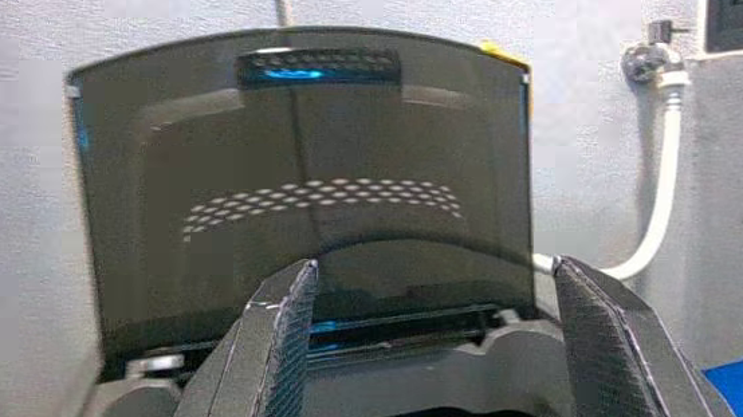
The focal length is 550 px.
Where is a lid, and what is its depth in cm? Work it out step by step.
Position in the image: (429, 191)
Endpoints: (87, 204), (527, 155)
Size in pixels = √((527 − 87)² + (204 − 155)²) = 443 px
Actual size ≈ 42.1 cm
Distance from the camera = focal length × actual size ÷ size in pixels = 550 × 42.1 ÷ 443 = 52.3 cm
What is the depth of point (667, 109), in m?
0.75
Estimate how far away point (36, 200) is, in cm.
58.9
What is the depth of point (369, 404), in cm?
53.3
